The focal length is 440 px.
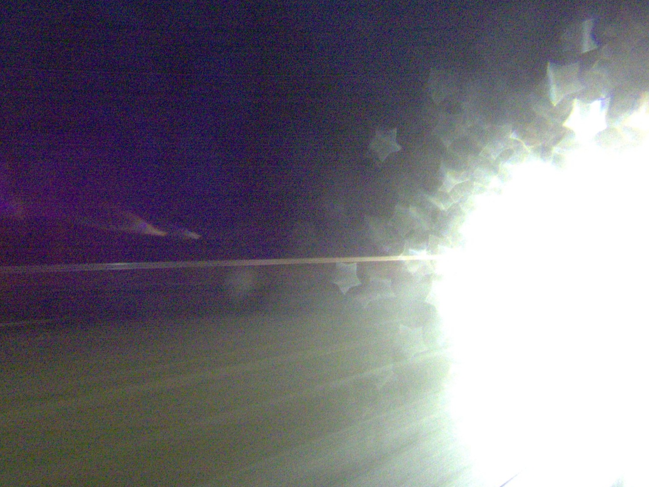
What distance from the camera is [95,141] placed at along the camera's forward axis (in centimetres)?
2804

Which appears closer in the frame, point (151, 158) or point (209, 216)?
point (151, 158)

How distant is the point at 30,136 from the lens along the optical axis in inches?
1091

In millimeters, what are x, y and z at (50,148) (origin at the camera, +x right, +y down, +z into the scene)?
(-19146, -6395, 29169)

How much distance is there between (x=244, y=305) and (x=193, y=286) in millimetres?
5889

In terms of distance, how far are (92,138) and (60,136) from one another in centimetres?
361

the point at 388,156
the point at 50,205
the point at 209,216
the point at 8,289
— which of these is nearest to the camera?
the point at 8,289

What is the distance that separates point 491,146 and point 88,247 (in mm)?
44397

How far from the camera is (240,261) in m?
23.7

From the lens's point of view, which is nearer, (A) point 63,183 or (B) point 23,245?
(A) point 63,183

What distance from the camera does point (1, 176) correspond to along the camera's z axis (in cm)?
3416

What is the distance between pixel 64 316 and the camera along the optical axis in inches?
306

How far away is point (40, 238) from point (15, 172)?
31.6 ft

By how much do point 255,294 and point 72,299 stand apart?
15.7 feet

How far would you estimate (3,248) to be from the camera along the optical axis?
3434cm

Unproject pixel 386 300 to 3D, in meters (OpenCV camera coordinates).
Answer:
(1.47, 1.32, 10.64)

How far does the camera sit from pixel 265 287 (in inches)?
534

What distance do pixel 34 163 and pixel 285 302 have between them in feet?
81.2

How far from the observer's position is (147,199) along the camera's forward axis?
125ft

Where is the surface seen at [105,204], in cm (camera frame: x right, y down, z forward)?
(-1634, -280, 3143)

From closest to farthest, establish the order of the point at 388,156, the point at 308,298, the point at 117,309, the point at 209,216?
the point at 117,309
the point at 308,298
the point at 388,156
the point at 209,216

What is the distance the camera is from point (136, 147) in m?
36.9

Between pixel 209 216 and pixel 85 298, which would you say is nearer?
pixel 85 298
